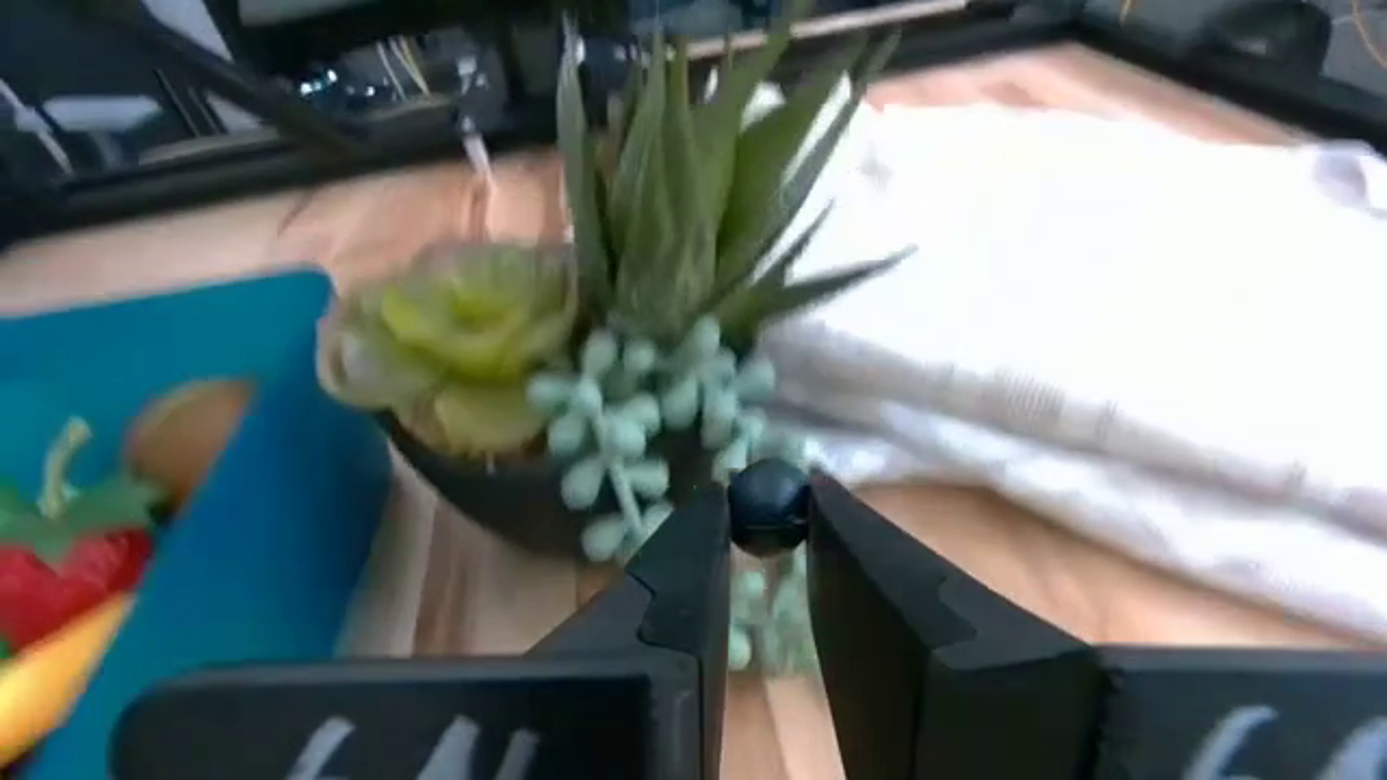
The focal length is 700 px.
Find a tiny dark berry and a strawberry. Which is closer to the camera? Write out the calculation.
Tiny dark berry: at (766, 508), depth ≈ 10.2 cm
Strawberry: at (70, 568), depth ≈ 15.3 cm
Compare the depths: 10.2 < 15.3
Answer: tiny dark berry
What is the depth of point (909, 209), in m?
0.281
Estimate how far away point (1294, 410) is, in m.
0.164
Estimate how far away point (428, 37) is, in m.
0.781
